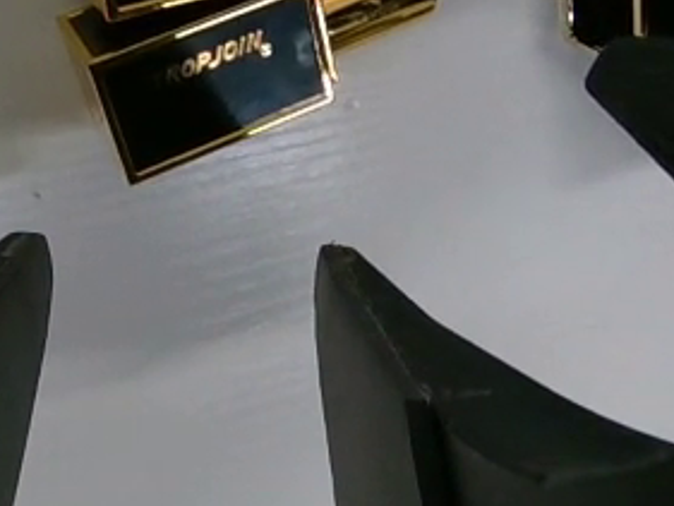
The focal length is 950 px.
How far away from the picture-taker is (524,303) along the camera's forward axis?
0.236 metres

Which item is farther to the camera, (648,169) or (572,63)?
(648,169)

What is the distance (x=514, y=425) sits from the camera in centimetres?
8.1

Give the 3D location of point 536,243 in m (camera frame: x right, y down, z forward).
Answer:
(0.045, -0.003, 0.227)

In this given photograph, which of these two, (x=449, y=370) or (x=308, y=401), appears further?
(x=308, y=401)

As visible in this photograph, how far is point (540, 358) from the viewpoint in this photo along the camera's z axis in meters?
0.250

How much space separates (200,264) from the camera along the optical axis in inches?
7.29

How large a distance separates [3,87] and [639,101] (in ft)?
0.357

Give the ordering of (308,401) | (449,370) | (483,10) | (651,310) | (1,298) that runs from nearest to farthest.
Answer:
1. (449,370)
2. (1,298)
3. (483,10)
4. (308,401)
5. (651,310)

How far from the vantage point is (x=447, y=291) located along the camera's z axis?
0.727 ft

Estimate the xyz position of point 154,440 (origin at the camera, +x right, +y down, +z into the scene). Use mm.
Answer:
(-39, 40, 204)

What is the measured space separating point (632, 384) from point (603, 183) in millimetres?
72

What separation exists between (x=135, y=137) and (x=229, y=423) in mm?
89

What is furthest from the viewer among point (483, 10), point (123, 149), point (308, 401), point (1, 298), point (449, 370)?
point (308, 401)

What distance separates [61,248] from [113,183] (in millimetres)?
16

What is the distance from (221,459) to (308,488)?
28 mm

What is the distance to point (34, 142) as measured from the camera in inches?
6.11

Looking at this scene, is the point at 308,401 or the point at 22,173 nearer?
the point at 22,173

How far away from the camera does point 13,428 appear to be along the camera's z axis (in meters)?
0.127

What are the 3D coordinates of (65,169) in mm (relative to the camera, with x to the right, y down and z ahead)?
(-48, -15, 161)

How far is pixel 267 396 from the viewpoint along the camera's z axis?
21.2 cm

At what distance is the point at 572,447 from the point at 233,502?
0.163 m

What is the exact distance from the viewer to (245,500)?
0.743 feet
